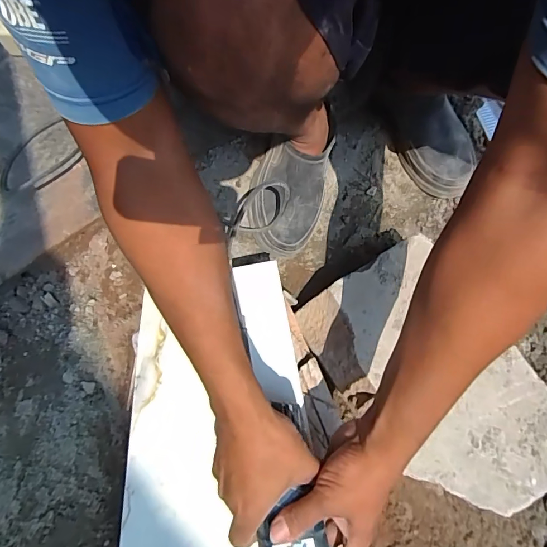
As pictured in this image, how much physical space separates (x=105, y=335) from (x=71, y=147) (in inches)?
11.81

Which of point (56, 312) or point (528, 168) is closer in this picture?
point (528, 168)

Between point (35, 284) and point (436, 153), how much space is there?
2.036ft

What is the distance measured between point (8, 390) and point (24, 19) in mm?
495

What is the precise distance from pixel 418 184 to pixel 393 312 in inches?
9.31

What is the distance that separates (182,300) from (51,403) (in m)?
0.327

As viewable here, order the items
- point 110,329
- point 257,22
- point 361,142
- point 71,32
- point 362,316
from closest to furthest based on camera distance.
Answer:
point 257,22
point 71,32
point 362,316
point 110,329
point 361,142

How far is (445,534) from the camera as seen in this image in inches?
20.28

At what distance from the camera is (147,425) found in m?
0.466

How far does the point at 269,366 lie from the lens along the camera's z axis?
478 mm

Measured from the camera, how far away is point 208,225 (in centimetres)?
33.8

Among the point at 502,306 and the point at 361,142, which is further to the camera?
the point at 361,142

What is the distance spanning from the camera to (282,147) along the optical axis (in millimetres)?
574

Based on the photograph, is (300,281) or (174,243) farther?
(300,281)

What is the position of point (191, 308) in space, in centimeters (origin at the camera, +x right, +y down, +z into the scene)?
(-6.6, 2.7, 32.5)

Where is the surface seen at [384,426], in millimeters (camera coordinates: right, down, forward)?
(90, 122, 343)

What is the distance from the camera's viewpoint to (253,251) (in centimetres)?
60.3

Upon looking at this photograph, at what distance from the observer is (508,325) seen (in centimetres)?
28.0

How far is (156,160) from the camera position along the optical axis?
0.314m

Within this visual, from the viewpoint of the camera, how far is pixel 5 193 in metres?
0.594

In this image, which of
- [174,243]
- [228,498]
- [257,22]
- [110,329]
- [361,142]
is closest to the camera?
[257,22]

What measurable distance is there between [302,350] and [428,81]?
34.3cm

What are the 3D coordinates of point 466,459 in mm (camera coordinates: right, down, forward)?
(206, 196, 460)
